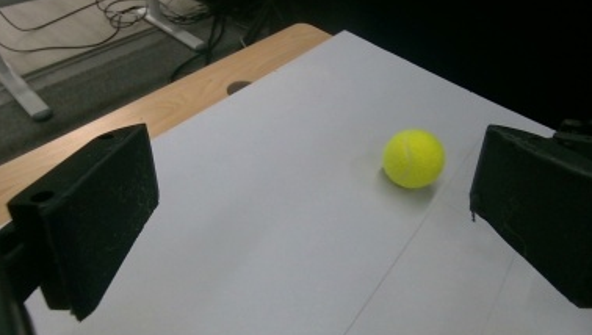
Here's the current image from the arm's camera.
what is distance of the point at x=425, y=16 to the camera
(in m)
1.085 m
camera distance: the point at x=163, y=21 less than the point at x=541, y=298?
Nope
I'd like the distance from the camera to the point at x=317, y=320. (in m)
0.290 m
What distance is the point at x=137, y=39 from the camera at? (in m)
1.764 m
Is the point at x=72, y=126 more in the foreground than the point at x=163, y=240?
Nope
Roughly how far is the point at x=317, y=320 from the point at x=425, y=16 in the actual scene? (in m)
1.080 m
